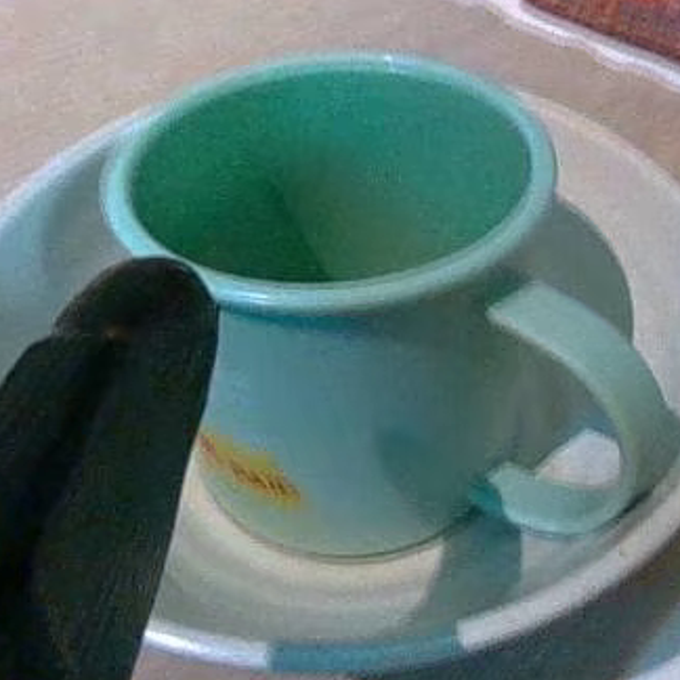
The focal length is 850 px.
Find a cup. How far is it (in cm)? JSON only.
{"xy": [349, 200], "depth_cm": 20.0}
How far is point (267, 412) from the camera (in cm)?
14.6
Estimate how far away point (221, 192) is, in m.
0.18
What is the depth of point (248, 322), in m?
0.13
